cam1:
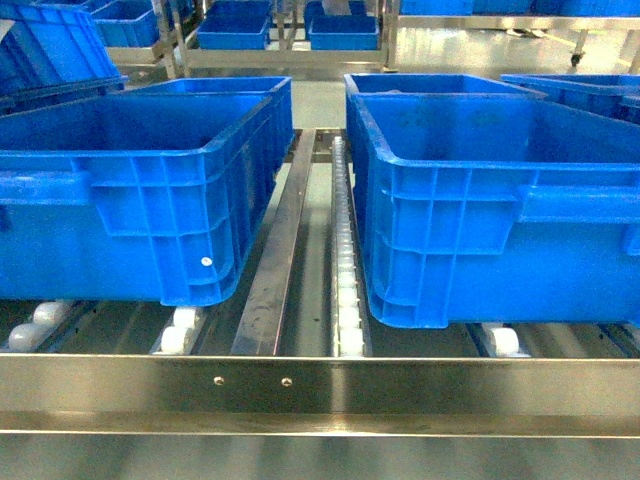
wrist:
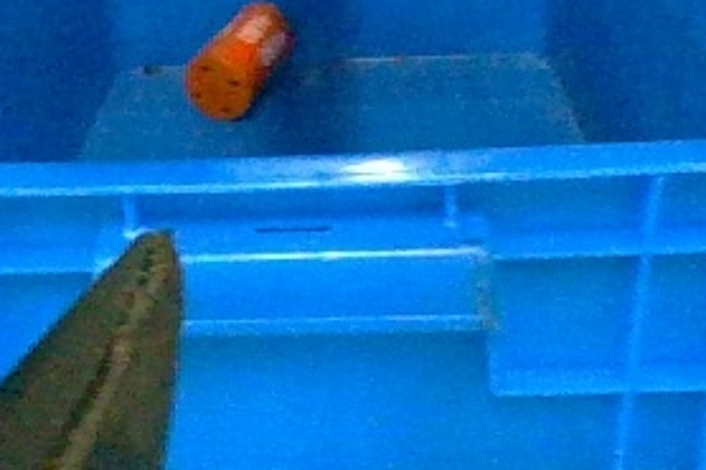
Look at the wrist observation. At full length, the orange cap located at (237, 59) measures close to 8cm.
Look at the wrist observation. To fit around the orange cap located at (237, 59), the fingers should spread 4cm.
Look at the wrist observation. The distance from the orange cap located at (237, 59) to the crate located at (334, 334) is 34cm.
